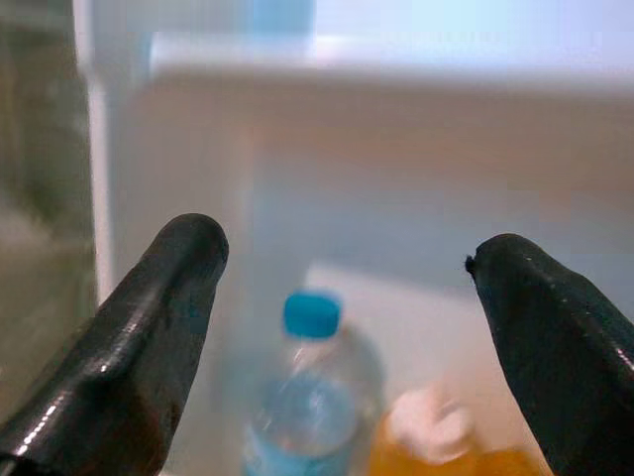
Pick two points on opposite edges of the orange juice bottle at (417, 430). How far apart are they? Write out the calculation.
Physical size: about 4.0 cm
Edges: (377, 430), (472, 430)
Apparent size = 472 - 377 = 95 px
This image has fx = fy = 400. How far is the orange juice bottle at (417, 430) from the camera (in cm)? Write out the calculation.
Depth = focal length * physical size / apparent size = 400 * 4.0 / 95 = 16.8 cm
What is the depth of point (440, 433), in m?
0.169
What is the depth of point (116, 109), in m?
0.160
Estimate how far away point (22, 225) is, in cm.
32.8
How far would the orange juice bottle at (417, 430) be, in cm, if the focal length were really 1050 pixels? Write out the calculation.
Depth = focal length * physical size / apparent size = 1050 * 4.0 / 95 = 44.2 cm
